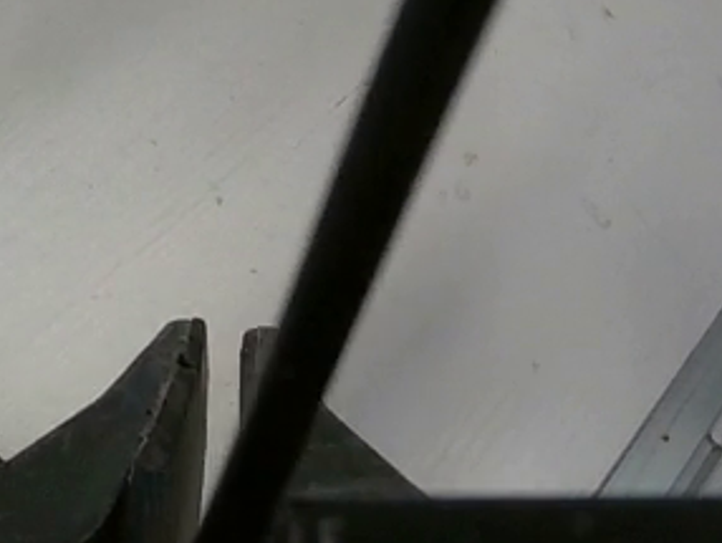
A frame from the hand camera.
What's the straight distance from the spot at pixel column 586, row 99 over to the spot at pixel column 652, row 450?
[A] 29.5 centimeters [B] 13.9 centimeters
[B]

camera to the spot at pixel column 703, row 8 distance pls
[A] 84.1 centimeters [B] 22.9 centimeters [C] 161.5 centimeters [D] 43.9 centimeters
[D]

How far is the spot at pixel column 652, row 203 from the spot at pixel column 703, row 8?
[A] 10.4 centimeters [B] 5.2 centimeters
[A]

the depth at the spot at pixel column 652, row 450?
[A] 16.7 centimeters [B] 3.7 centimeters [C] 7.9 centimeters [D] 35.6 centimeters
[D]

What's the camera depth reading for the spot at pixel column 586, row 99?
[A] 28.7 centimeters [B] 20.5 centimeters [C] 40.4 centimeters [D] 14.6 centimeters
[C]

How far from the spot at pixel column 496, row 175 is the spot at pixel column 521, row 443?
[A] 5.8 centimeters [B] 10.1 centimeters [C] 2.0 centimeters [D] 3.4 centimeters
[B]

